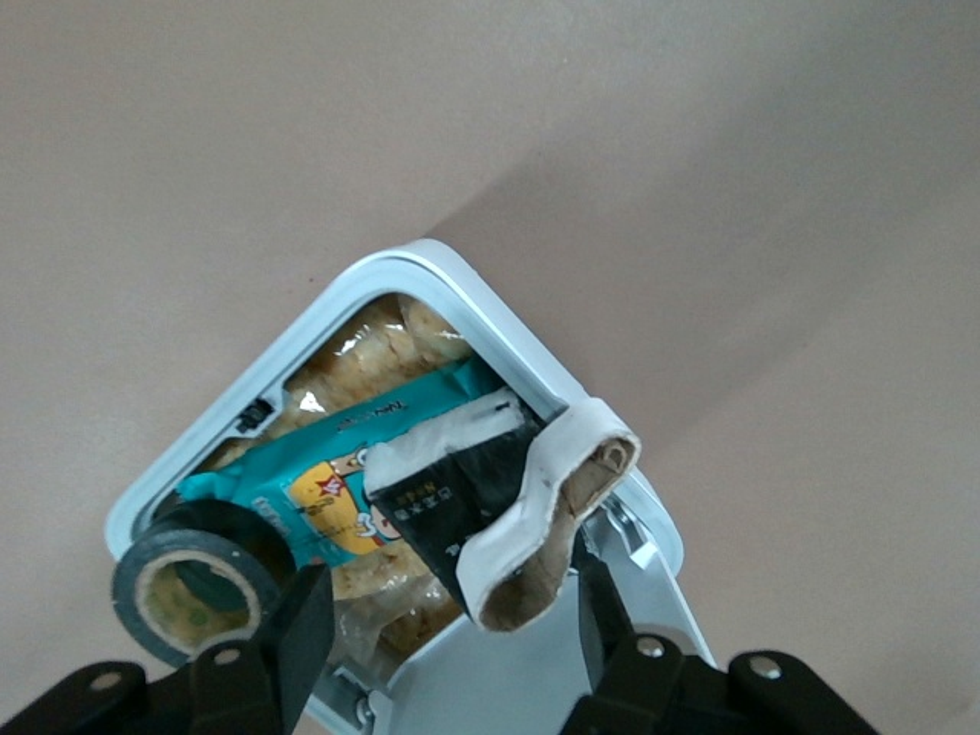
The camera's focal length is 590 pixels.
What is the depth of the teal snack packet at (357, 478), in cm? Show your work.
Physical size ≈ 5.1 cm
Edge pixels: (330, 415), (385, 545)
Size in the image = √((385 - 330)² + (545 - 415)²) = 141 px
Depth = focal length × physical size / size in the image = 590 × 5.1 / 141 = 21.3 cm
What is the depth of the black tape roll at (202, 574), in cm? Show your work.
Physical size ≈ 5.7 cm
Edge pixels: (145, 646), (253, 512)
Size in the image = √((253 - 145)² + (646 - 512)²) = 172 px
Depth = focal length × physical size / size in the image = 590 × 5.7 / 172 = 19.6 cm
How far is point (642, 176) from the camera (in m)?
0.28
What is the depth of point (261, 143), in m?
0.27
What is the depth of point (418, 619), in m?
0.25
